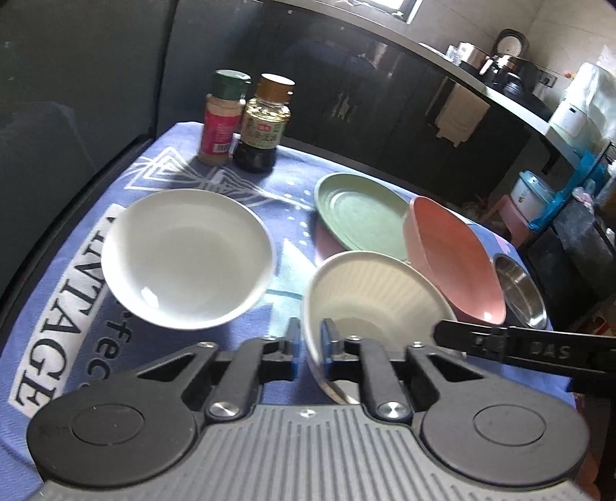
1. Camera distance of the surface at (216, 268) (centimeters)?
19.2
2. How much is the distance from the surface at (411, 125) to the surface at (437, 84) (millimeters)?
250
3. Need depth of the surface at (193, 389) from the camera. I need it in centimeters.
6.9
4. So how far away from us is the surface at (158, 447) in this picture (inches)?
1.7
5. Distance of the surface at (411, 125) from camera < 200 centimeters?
yes
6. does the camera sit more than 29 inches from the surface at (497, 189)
yes
